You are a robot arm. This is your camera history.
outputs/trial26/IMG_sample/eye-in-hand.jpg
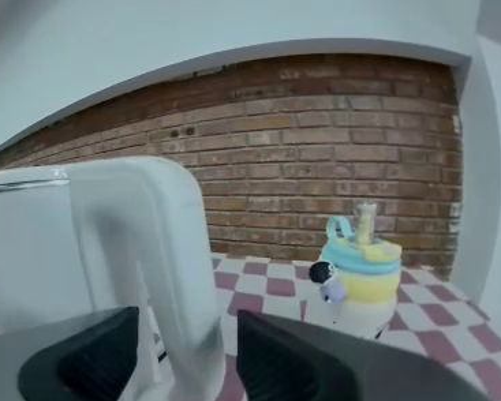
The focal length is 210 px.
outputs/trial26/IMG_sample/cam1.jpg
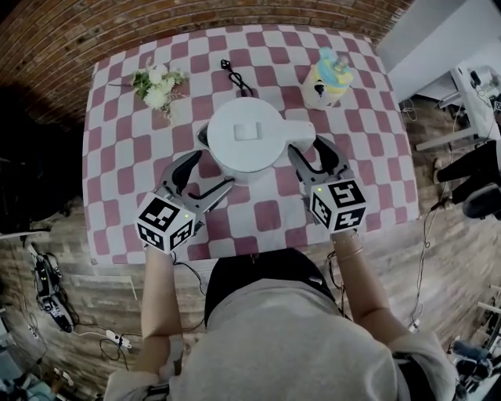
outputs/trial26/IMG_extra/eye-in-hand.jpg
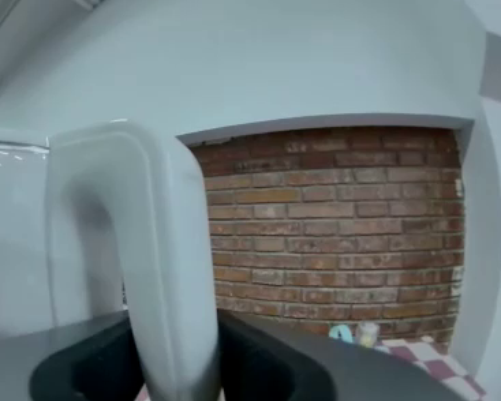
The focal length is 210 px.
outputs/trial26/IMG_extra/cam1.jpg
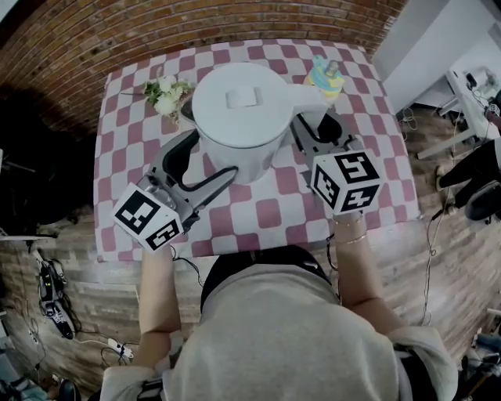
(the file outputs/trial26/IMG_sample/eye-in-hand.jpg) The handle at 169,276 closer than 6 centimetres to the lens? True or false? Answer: false
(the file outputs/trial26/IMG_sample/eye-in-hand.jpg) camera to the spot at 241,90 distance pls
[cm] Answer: That's 73.6 centimetres.
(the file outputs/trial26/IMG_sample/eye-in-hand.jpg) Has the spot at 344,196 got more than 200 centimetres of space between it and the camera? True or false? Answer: false
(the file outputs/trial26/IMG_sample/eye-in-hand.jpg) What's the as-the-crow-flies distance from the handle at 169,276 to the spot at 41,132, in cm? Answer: Looks like 163.6 centimetres.
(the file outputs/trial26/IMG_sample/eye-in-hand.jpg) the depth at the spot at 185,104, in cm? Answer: Looks like 76.5 centimetres.
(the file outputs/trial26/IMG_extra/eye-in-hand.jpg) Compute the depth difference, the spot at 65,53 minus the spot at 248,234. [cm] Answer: by 16.1 centimetres
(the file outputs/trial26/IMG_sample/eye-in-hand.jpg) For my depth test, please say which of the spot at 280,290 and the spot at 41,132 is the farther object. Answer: The spot at 41,132, it's more distant.
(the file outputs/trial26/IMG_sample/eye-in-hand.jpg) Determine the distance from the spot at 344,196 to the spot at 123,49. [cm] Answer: About 100.8 centimetres apart.
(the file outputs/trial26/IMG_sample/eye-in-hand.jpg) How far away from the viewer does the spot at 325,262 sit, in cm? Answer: I'd estimate 22.1 centimetres.
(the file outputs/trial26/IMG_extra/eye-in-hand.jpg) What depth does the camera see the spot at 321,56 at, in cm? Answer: 66.2 centimetres or so.
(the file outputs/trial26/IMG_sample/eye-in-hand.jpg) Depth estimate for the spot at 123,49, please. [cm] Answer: Roughly 63.3 centimetres from the viewpoint.
